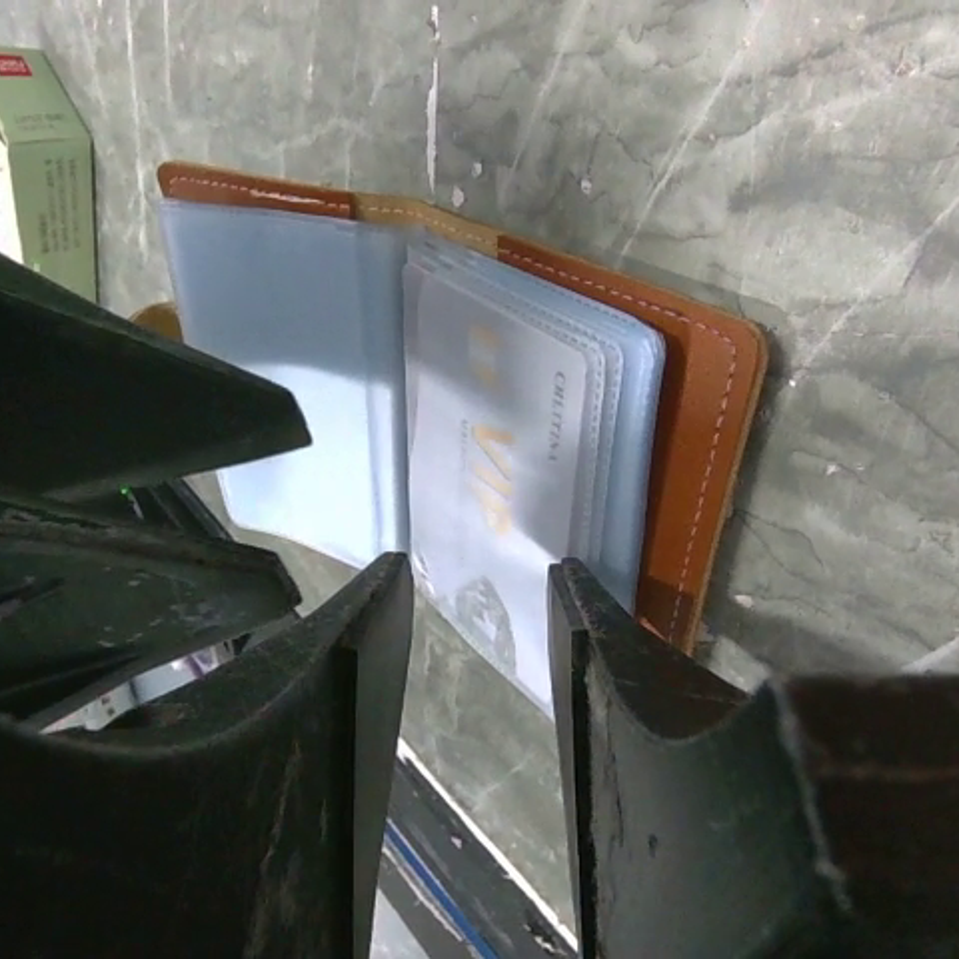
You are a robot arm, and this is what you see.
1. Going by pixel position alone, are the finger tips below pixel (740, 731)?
No.
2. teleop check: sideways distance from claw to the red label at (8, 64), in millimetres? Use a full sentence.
Compared with the fingertips, the red label at (8, 64) sits off to the side by 206 mm left.
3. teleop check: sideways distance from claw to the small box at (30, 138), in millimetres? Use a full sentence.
Compared with the fingertips, the small box at (30, 138) sits off to the side by 190 mm left.
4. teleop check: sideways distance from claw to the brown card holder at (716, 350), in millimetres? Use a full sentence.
Compared with the fingertips, the brown card holder at (716, 350) sits off to the side by 33 mm right.
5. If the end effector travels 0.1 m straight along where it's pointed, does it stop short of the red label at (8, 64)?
yes
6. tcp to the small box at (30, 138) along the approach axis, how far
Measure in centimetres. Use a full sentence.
Along the gripper's pointing direction, the small box at (30, 138) lies ahead of the fingertips by 21.8 cm.
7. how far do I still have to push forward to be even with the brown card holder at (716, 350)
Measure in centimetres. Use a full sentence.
Ignoring sideways offset, the brown card holder at (716, 350) is ahead of the fingertips along the approach axis by 0.6 cm.
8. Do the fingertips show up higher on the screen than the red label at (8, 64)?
No.
